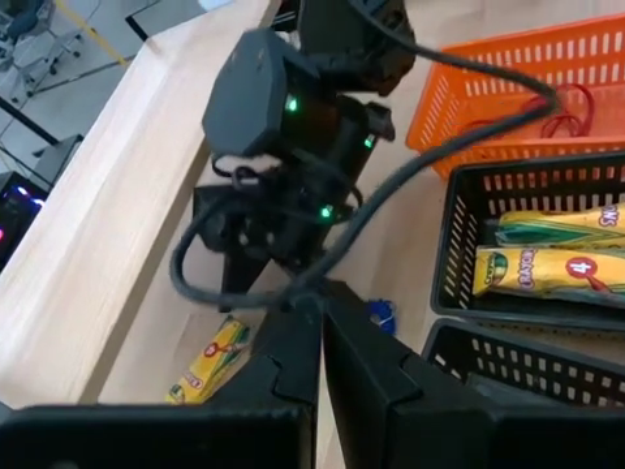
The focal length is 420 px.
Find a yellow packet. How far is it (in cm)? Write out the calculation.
Pixel: (623, 226)
Edges: (591, 210), (591, 248)
Apparent span = 248 - 210 = 38 px
Real span ≈ 2.3 cm
Distance = focal length × real span / apparent span = 420 × 2.3 / 38 = 25.4 cm
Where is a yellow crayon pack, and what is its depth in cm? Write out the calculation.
Pixel: (600, 278)
Edges: (564, 298), (565, 250)
Apparent span = √((565 - 564)² + (298 - 250)²) = 48 px
Real span ≈ 2.9 cm
Distance = focal length × real span / apparent span = 420 × 2.9 / 48 = 25.4 cm
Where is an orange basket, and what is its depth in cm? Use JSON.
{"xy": [606, 52], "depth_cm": 30.8}
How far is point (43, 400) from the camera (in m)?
0.253
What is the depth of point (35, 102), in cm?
414.3
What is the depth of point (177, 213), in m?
0.296
